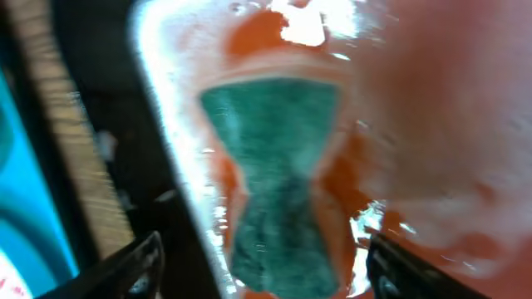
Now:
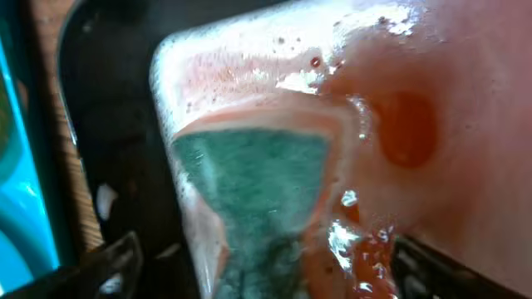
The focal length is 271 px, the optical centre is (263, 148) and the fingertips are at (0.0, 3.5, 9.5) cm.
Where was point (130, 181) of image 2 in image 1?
[128, 131]
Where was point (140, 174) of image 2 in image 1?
[135, 125]
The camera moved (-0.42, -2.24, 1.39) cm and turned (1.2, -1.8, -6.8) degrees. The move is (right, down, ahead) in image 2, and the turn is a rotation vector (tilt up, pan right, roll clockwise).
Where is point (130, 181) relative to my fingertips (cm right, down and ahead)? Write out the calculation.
Match in image 1: (128, 131)
Lens distortion: small
Without the rotation = (128, 131) rotated by (-1.2, 1.8, 6.8) degrees = (141, 122)
Shift in y = 122 − 181 = -59 px
Pixels from centre = 122 − 148 = -26 px
Depth = (focal length × move down − pixels from centre × move ahead) ÷ shift = (271 × (-2.24) − (-26) × 1.39) ÷ (-59) = (-607.04 − (-36.14)) ÷ (-59) = -570.9 ÷ (-59) = 9.7 cm
Right of the camera = (x − centre x) × depth ÷ focal length = (130 − 263) × 9.7 ÷ 271 = -4.8 cm
Down from the camera = (y − centre y) × depth ÷ focal length = (181 − 148) × 9.7 ÷ 271 = 1.2 cm
From the fingertips = (right, down, depth) − fingertips = (-4.8, 1.2, 9.7) − (0.0, 3.5, 9.5) = (-4.8, -2.3, 0.2) cm
Between the fingers? no
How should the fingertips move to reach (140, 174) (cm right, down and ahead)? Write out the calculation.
Match in image 1: (135, 125)
Lens distortion: small
Without the rotation = (135, 125) rotated by (-1.2, 1.8, 6.8) degrees = (149, 117)
Shift in y = 117 − 174 = -57 px
Pixels from centre = 117 − 148 = -31 px
Depth = (focal length × move down − pixels from centre × move ahead) ÷ shift = (271 × (-2.24) − (-31) × 1.39) ÷ (-57) = (-607.04 − (-43.09)) ÷ (-57) = -563.95 ÷ (-57) = 9.9 cm
Right of the camera = (x − centre x) × depth ÷ focal length = (140 − 263) × 9.9 ÷ 271 = -4.5 cm
Down from the camera = (y − centre y) × depth ÷ focal length = (174 − 148) × 9.9 ÷ 271 = 0.9 cm
From the fingertips = (right, down, depth) − fingertips = (-4.5, 0.9, 9.9) − (0.0, 3.5, 9.5) = (-4.5, -2.6, 0.4) cm
Between the fingers? no
